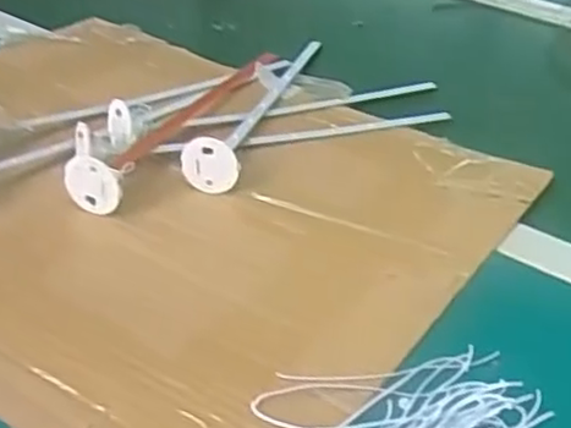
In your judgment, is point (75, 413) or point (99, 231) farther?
point (99, 231)

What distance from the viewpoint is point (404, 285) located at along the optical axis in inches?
19.04

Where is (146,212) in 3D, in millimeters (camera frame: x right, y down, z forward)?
(-89, -1, 525)

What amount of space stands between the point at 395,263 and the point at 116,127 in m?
0.217

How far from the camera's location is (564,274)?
48.2cm

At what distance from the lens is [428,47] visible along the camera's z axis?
2.701 feet

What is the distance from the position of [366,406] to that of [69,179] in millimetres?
237

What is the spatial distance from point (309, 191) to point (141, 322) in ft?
0.532

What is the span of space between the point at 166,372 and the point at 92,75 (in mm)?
347

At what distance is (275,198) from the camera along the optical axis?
0.546m

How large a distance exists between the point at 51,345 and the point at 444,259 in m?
0.235

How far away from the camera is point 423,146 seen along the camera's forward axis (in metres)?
0.608

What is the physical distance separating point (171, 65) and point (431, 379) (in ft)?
1.368

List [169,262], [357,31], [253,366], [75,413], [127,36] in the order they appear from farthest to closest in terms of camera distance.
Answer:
[357,31], [127,36], [169,262], [253,366], [75,413]

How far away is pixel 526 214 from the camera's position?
1.820ft

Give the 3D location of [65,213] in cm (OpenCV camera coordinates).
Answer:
(-13.8, 0.0, 51.8)

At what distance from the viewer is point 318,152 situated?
0.599 meters

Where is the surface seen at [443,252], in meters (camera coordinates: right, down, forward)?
(0.099, 0.024, 0.508)

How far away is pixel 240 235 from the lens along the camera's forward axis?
516 mm

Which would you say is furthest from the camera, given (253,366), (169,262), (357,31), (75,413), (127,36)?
(357,31)

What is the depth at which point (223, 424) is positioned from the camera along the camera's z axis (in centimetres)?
38.6

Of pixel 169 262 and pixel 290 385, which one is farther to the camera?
pixel 169 262

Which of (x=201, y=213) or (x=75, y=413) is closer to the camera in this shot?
(x=75, y=413)
